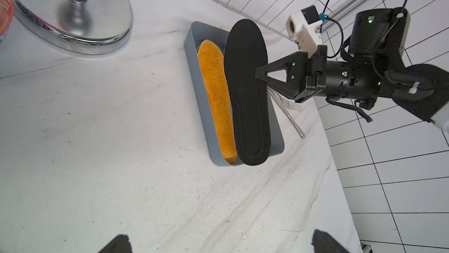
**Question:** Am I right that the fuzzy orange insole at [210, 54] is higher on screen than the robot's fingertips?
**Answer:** yes

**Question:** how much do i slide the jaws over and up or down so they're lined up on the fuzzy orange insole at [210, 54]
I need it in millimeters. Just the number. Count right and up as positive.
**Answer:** (-8, 38)

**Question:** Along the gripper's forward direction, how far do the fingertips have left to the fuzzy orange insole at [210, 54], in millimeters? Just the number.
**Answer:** 353

